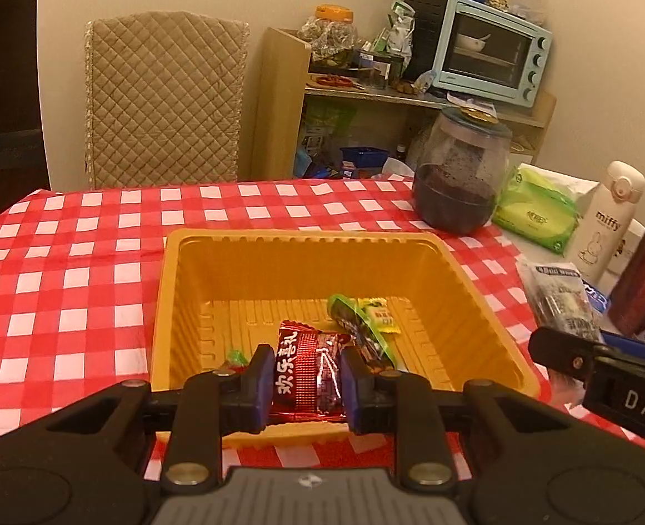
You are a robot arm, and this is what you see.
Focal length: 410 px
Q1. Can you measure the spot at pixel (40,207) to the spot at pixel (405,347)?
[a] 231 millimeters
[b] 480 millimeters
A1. b

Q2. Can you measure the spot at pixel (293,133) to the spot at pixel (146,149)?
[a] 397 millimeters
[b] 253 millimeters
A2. a

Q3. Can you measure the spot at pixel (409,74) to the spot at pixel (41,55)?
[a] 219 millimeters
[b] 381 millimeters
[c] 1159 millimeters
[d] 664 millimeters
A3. c

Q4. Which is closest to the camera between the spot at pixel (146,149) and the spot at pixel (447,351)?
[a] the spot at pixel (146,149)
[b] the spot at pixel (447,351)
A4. b

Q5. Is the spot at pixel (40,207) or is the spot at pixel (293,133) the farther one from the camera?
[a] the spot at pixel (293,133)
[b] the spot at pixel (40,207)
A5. a

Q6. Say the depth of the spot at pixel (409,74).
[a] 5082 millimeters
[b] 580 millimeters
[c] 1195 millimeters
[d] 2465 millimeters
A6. c

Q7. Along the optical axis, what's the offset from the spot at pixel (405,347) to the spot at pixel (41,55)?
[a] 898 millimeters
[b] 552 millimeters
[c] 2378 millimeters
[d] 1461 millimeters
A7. b

